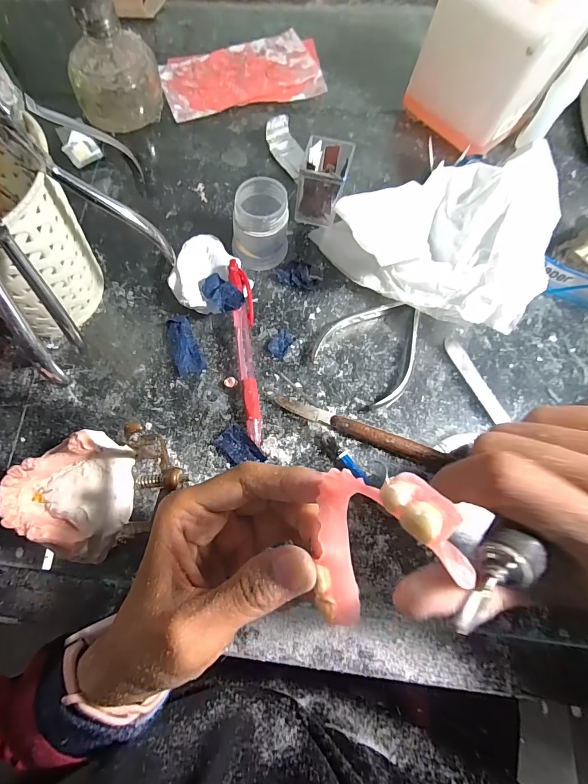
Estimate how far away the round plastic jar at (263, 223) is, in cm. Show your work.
Edges: (261, 176), (258, 271)
True size ≈ 7.1 cm
Size in the image = √((261 - 258)² + (271 - 176)²) = 95 px
Focal length ≈ 380 px
Distance = focal length × true size / size in the image = 380 × 7.1 / 95 = 28.4 cm
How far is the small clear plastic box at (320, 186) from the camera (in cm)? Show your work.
Edges: (333, 138), (310, 225)
True size ≈ 7.0 cm
Size in the image = √((333 - 310)² + (225 - 138)²) = 90 px
Distance = focal length × true size / size in the image = 380 × 7.0 / 90 = 29.6 cm
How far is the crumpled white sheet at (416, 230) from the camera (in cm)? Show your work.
Edges: (310, 236), (552, 236)
True size ≈ 17.4 cm
Size in the image = 552 - 310 = 242 px
Distance = focal length × true size / size in the image = 380 × 17.4 / 242 = 27.3 cm
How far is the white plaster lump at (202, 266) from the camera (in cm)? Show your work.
Edges: (210, 235), (191, 309)
True size ≈ 5.9 cm
Size in the image = √((210 - 191)² + (309 - 235)²) = 76 px
Distance = focal length × true size / size in the image = 380 × 5.9 / 76 = 29.5 cm
